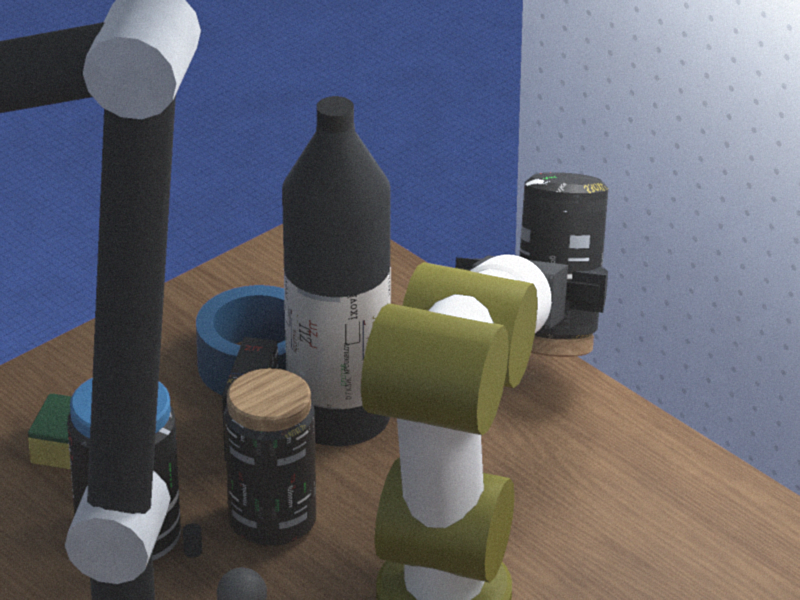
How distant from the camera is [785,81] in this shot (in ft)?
8.87

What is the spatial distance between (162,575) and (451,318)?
381mm

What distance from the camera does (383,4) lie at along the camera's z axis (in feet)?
15.29

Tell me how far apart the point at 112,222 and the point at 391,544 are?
0.43 meters

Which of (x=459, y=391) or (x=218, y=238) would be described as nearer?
(x=459, y=391)

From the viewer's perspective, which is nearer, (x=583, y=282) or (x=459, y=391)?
(x=459, y=391)

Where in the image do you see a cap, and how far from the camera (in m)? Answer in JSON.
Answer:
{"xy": [192, 540], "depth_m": 2.422}

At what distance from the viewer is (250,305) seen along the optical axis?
104.28 inches

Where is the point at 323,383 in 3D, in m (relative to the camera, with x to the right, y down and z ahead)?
(-0.064, 0.069, 2.512)

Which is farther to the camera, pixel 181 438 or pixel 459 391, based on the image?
pixel 181 438

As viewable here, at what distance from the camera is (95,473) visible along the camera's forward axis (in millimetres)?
2127

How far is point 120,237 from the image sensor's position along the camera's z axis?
6.551 feet

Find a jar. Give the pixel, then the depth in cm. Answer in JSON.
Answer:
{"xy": [270, 457], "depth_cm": 238.3}

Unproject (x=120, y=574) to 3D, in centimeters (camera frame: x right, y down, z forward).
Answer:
(-20.0, 19.6, 215.9)

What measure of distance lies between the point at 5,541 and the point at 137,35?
0.68 metres

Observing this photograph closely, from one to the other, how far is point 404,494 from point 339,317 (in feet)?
0.77

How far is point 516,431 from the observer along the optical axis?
2.57 m

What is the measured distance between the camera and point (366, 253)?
96.13 inches

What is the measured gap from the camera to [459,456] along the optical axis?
7.311 feet
